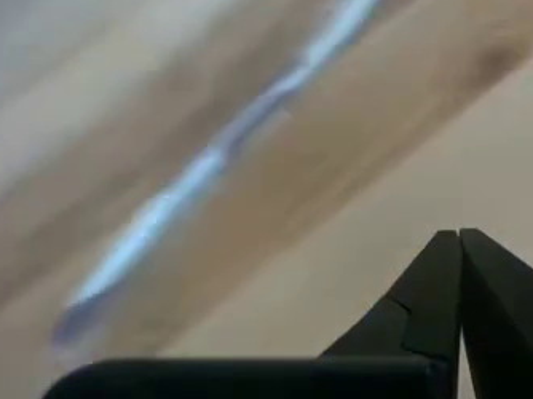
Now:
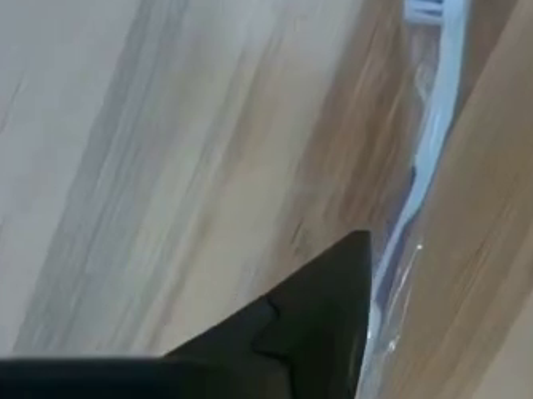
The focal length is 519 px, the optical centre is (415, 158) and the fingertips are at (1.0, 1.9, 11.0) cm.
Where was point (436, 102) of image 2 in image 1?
[347, 16]
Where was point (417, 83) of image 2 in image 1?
[331, 0]
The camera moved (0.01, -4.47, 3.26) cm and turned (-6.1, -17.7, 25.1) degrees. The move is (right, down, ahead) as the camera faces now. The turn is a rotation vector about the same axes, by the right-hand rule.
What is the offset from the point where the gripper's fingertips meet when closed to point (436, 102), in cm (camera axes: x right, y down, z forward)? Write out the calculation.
Same point in image 1: (347, 16)
Lens distortion: small
Without the rotation = (347, 16) rotated by (6.1, 17.7, -25.1) degrees = (436, -33)
Shift in y = -33 − 102 = -135 px
Pixels from centre = -33 − 158 = -191 px
Depth = (focal length × move down − pixels from centre × move ahead) ÷ shift = (519 × (-4.47) − (-191) × 3.26) ÷ (-135) = (-2319.93 − (-622.66)) ÷ (-135) = -1697.27 ÷ (-135) = 12.6 cm
Right of the camera = (x − centre x) × depth ÷ focal length = (436 − 415) × 12.6 ÷ 519 = 0.5 cm
Down from the camera = (y − centre y) × depth ÷ focal length = (102 − 158) × 12.6 ÷ 519 = -1.4 cm
From the fingertips = (right, down, depth) − fingertips = (0.5, -1.4, 12.6) − (1.0, 1.9, 11.0) = (-0.5, -3.3, 1.6) cm
Is that point where the fingertips would close? no
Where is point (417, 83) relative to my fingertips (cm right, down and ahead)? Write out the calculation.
Same point in image 1: (331, 0)
Lens distortion: small
Without the rotation = (331, 0) rotated by (6.1, 17.7, -25.1) degrees = (415, -40)
Shift in y = -40 − 83 = -123 px
Pixels from centre = -40 − 158 = -198 px
Depth = (focal length × move down − pixels from centre × move ahead) ÷ shift = (519 × (-4.47) − (-198) × 3.26) ÷ (-123) = (-2319.93 − (-645.48)) ÷ (-123) = -1674.45 ÷ (-123) = 13.6 cm
Right of the camera = (x − centre x) × depth ÷ focal length = (417 − 415) × 13.6 ÷ 519 = 0.1 cm
Down from the camera = (y − centre y) × depth ÷ focal length = (83 − 158) × 13.6 ÷ 519 = -2.0 cm
From the fingertips = (right, down, depth) − fingertips = (0.1, -2.0, 13.6) − (1.0, 1.9, 11.0) = (-0.9, -3.9, 2.6) cm
Is that point where the fingertips would close? no
